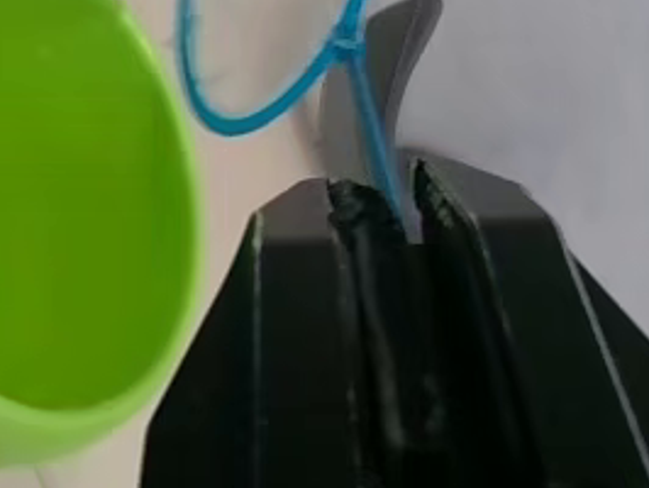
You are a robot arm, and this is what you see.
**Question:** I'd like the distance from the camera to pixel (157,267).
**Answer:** 24.1cm

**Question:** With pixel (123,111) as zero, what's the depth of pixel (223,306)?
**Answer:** -17.2cm

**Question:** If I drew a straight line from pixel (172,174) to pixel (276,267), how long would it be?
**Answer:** 17.7cm

